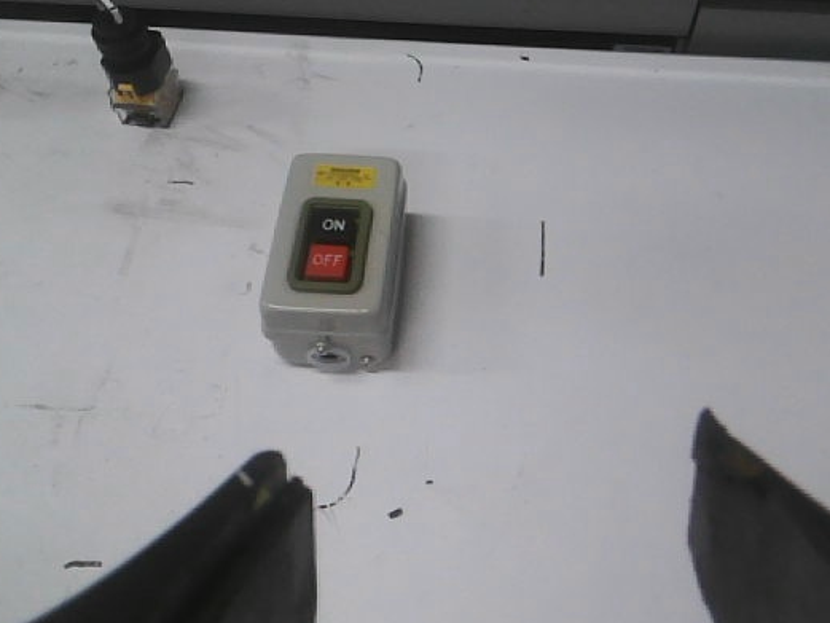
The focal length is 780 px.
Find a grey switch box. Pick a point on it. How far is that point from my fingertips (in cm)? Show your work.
Where the fingertips would meet: at (501, 502), depth ≈ 11.7 cm
Grey switch box: at (328, 301), depth ≈ 34.4 cm
Ahead = object depth - fingertip depth = 34.4 - 11.7 = 22.7 cm
Right of the fingertips ≈ -7.0 cm
Down from the fingertips ≈ -2.5 cm
Straight-line distance = √(ahead² + right² + down²) = √(22.7² + (-7.0)² + (-2.5)²) = 23.9 cm
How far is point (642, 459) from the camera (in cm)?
36.0
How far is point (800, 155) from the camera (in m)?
0.470
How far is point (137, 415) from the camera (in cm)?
36.7
